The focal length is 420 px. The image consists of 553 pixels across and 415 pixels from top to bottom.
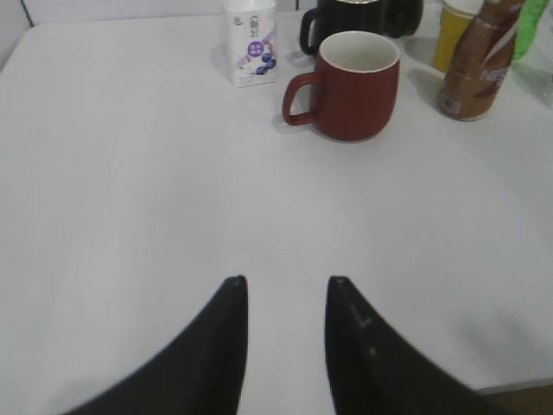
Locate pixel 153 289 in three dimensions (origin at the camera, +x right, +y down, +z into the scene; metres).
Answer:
(-0.095, 0.074, 0.329)

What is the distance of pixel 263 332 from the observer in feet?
1.002

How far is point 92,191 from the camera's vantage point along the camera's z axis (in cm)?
39.9

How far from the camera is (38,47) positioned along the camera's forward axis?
58.1 cm

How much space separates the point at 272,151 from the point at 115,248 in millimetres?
177

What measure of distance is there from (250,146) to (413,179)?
16.6 cm

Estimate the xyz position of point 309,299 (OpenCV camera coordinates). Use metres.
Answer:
(0.025, 0.081, 0.323)

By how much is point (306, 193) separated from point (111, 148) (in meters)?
0.208

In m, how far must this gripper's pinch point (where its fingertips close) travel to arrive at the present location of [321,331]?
0.199

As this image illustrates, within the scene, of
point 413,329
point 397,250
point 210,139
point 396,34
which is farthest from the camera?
point 396,34

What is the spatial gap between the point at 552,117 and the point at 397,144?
0.186 m

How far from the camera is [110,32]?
60.9cm

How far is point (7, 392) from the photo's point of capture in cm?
27.8

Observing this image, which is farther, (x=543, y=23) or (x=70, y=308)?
(x=543, y=23)

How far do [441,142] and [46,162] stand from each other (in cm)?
40.2

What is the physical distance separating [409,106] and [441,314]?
257 mm

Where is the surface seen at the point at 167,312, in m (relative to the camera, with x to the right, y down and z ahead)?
(-0.081, 0.089, 0.316)

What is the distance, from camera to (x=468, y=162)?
1.392 ft

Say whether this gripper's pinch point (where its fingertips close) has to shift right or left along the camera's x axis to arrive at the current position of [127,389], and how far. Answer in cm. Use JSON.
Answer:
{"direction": "left", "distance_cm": 2.6}

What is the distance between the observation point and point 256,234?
0.365 metres

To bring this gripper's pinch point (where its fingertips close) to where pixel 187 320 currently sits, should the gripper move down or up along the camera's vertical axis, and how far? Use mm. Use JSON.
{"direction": "down", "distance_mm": 58}

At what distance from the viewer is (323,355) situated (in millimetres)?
294

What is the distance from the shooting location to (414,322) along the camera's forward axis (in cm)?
31.0

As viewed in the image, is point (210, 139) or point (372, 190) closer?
point (372, 190)

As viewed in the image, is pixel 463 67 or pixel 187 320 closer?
pixel 187 320

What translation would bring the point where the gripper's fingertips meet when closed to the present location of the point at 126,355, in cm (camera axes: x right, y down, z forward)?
(-10.6, 7.6, 17.4)

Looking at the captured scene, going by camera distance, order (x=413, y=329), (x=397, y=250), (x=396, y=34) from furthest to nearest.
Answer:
(x=396, y=34) → (x=397, y=250) → (x=413, y=329)
